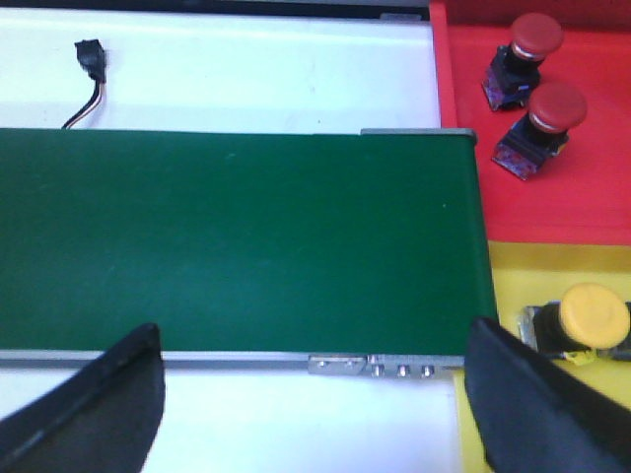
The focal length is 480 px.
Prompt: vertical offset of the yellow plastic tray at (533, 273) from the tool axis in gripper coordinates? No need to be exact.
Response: Move the gripper 90 mm down.

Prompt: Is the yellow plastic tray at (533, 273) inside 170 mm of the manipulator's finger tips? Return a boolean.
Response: false

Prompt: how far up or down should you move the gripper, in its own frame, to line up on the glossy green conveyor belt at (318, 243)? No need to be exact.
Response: It's 45 mm down in the gripper's frame.

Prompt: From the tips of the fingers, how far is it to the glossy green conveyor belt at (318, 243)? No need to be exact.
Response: roughly 183 mm

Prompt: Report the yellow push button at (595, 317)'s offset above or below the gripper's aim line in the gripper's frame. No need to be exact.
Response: Go 76 mm down.

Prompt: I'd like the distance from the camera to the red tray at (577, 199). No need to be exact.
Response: Roughly 391 mm.

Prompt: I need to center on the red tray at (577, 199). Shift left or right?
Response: Confirmed: right.

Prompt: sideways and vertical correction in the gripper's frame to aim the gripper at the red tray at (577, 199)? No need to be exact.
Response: Move 206 mm to the right and 47 mm down.

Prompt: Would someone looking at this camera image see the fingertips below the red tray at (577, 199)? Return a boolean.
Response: True.

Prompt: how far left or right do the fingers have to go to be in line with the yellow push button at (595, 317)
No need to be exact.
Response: Roughly 156 mm to the right.

